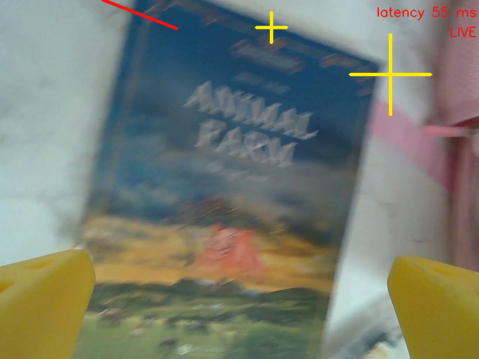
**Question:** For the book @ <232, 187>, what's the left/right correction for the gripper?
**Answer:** 6 mm left, approximately.

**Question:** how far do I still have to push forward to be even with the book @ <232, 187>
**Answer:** Around 88 mm to go.

